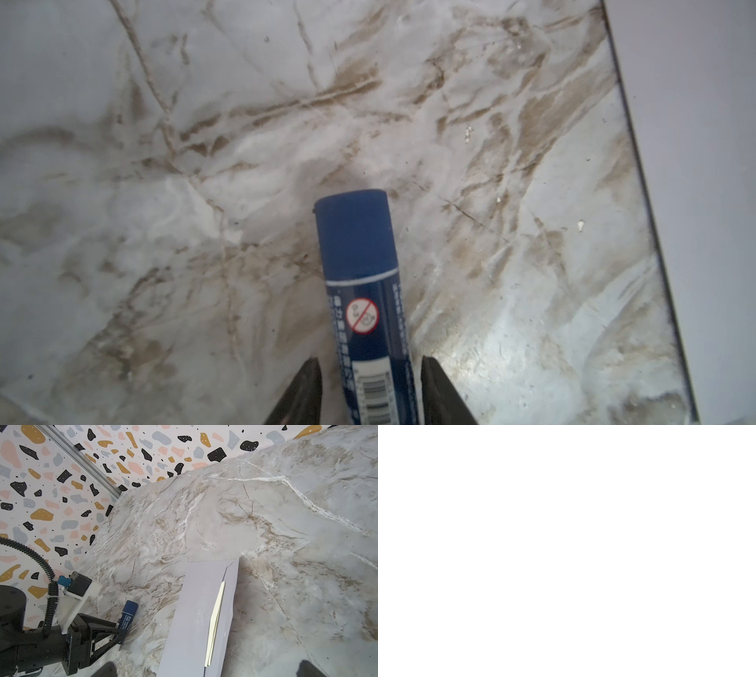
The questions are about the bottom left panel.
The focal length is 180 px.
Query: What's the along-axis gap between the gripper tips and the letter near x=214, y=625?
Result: 16.5 centimeters
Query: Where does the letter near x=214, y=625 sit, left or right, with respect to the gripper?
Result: Right
